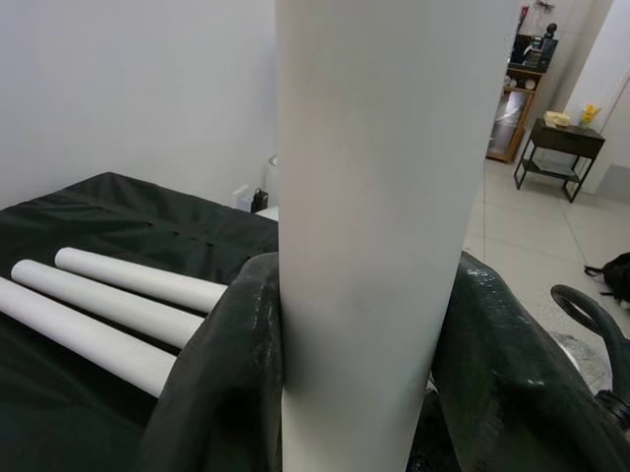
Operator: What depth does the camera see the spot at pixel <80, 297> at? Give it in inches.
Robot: About 14 in.
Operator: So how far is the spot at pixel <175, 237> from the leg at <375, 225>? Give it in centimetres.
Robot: roughly 49 cm
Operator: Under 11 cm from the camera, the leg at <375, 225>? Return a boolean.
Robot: True
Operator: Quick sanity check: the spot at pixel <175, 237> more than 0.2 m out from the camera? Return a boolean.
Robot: True
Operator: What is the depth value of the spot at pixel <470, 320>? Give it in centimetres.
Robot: Close to 7 cm.
